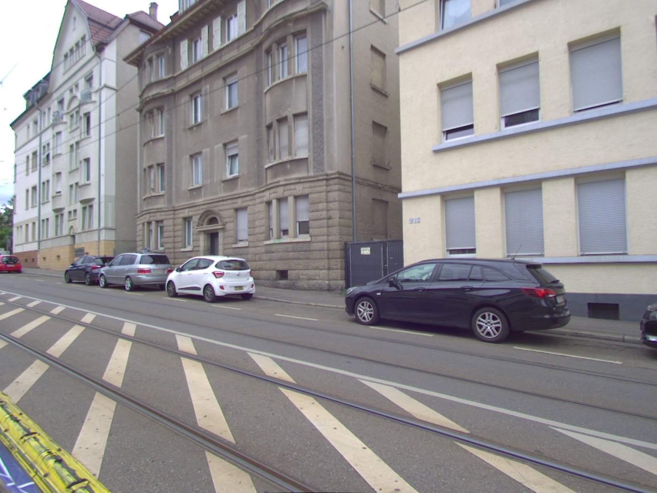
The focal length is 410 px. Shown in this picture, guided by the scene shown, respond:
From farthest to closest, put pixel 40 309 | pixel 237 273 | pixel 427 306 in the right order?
pixel 237 273 > pixel 40 309 > pixel 427 306

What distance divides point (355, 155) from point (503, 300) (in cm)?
1033

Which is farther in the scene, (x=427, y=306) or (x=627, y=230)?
(x=627, y=230)

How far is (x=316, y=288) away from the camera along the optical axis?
50.4 feet

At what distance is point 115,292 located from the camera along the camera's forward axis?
1520 cm

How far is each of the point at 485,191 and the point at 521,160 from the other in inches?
44.8

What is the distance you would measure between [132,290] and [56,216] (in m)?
22.8

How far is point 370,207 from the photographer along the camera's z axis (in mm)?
16898

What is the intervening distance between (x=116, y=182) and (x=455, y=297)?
27.6 metres

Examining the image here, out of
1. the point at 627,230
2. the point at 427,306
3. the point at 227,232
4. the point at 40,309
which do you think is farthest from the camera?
the point at 227,232

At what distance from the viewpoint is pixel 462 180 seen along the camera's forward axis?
1157cm

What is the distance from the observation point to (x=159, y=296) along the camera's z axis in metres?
13.9

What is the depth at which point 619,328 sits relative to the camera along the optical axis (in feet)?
25.9

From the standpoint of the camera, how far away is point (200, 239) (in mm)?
20674

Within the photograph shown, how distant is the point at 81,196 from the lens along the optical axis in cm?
2899

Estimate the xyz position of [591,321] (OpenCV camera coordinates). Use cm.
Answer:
(537, 149, 854)

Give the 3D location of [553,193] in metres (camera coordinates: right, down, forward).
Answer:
(5.53, -1.28, 10.24)

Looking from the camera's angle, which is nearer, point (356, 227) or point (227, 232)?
point (356, 227)

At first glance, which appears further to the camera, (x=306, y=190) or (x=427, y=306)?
(x=306, y=190)

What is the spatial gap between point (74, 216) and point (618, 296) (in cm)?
3364

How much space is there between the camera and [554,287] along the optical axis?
7.00 m

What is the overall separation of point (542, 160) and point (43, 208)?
1574 inches

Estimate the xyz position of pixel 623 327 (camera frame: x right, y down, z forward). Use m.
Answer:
(5.55, 1.48, 7.87)
